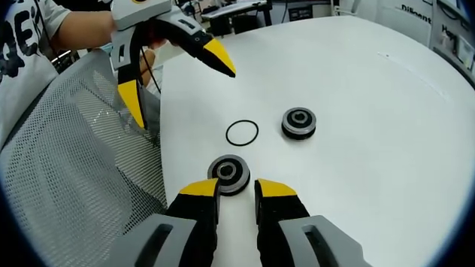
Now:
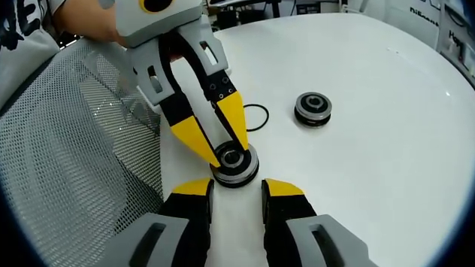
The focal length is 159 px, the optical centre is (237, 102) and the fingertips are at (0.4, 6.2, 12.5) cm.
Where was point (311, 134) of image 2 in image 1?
[298, 146]
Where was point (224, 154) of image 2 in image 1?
[219, 167]
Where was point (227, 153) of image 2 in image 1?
[222, 167]
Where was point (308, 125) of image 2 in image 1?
[295, 139]
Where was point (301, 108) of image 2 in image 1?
[288, 124]
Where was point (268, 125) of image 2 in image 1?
[258, 139]
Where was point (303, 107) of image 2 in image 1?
[289, 123]
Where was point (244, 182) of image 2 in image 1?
[237, 191]
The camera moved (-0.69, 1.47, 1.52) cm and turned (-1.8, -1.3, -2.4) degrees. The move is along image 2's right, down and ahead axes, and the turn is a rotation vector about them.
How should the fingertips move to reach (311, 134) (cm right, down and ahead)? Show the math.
In image 1: (298, 146)
Lens distortion: too large to triangulate
Depth ≈ 15.2 cm
Right of the camera ≈ 7.8 cm
Down from the camera ≈ 3.4 cm
From the fingertips = (right, down, depth) - fingertips = (7.8, 3.4, 15.2) - (0.4, 6.2, 12.5) = (7.4, -2.8, 2.7) cm
Between the fingers? no
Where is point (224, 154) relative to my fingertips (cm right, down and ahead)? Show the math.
In image 1: (219, 167)
Lens distortion: small
Without the rotation = (219, 167) rotated by (1.8, 1.3, 2.4) degrees = (220, 160)
Parallax in y = 160 - 154 = 6 px, too small to triangulate
Depth ≈ 13.3 cm
Right of the camera ≈ -1.1 cm
Down from the camera ≈ 4.6 cm
From the fingertips = (right, down, depth) - fingertips = (-1.1, 4.6, 13.3) - (0.4, 6.2, 12.5) = (-1.5, -1.6, 0.8) cm
Between the fingers? maybe
